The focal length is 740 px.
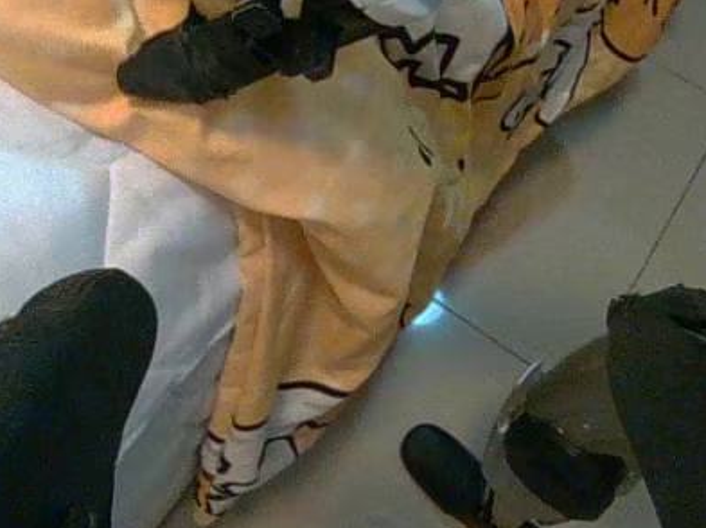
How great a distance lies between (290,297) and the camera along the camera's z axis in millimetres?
366

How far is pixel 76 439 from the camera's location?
7.5 centimetres

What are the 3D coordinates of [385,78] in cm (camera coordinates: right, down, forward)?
(1.4, -8.1, 32.4)

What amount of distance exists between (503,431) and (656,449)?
457mm

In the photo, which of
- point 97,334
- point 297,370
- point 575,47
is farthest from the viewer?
point 575,47

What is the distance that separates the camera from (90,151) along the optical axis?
0.926ft

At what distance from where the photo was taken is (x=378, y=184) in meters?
0.323

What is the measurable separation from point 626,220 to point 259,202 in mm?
801

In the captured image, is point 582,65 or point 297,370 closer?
point 297,370

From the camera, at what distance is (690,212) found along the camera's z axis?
40.07 inches

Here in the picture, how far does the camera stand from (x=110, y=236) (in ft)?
0.929

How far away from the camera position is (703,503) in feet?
0.270

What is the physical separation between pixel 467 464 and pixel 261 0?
690mm

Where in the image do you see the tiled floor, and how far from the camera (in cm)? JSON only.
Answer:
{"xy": [670, 239], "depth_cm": 99.6}

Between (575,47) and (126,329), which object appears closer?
(126,329)

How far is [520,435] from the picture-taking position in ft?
1.668

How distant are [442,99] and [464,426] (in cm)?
52.6

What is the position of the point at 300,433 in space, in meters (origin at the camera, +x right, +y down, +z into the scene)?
(-0.036, 0.116, 0.501)
